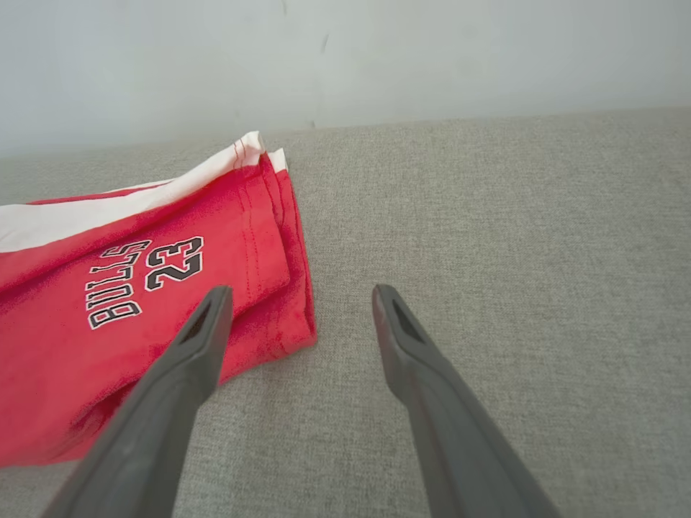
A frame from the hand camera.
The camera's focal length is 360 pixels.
(1) Estimate the distance between the camera and the spot at pixel [632, 55]. No need to be exact.
Solution: approximately 314 millimeters
(2) Depth estimate for the spot at pixel [96, 54], please. No need to be exact.
Solution: approximately 353 millimeters
(3) Roughly how far is the spot at pixel [566, 21] from the spot at pixel [632, 55] in the actual scene? No need to be exact.
Solution: approximately 70 millimeters
(4) how far between the spot at pixel [666, 384] and the spot at pixel [344, 489]
No need to be exact.
Solution: approximately 123 millimeters
